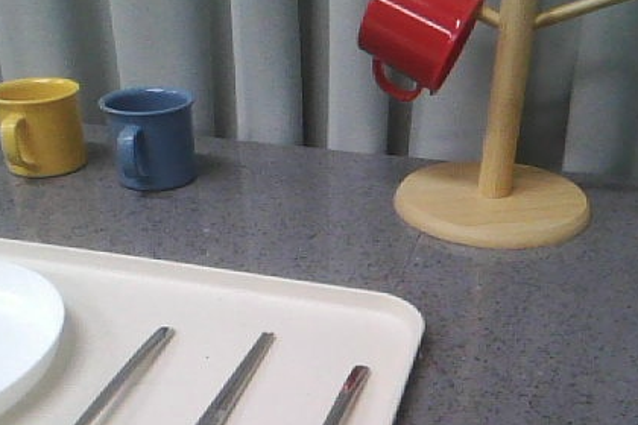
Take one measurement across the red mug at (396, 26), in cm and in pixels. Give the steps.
Actual size ≈ 7.0 cm
Opposite edges: (364, 12), (457, 54)
Apparent size = √((457 − 364)² + (54 − 12)²) = 102 px
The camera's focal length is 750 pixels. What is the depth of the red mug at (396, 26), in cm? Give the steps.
Depth = focal length × actual size ÷ apparent size = 750 × 7.0 ÷ 102 = 51.5 cm
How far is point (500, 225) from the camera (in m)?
0.53
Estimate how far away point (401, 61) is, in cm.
52.6
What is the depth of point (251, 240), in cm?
53.5
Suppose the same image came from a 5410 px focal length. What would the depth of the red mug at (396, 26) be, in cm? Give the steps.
Depth = focal length × actual size ÷ apparent size = 5410 × 7.0 ÷ 102 = 371.3 cm
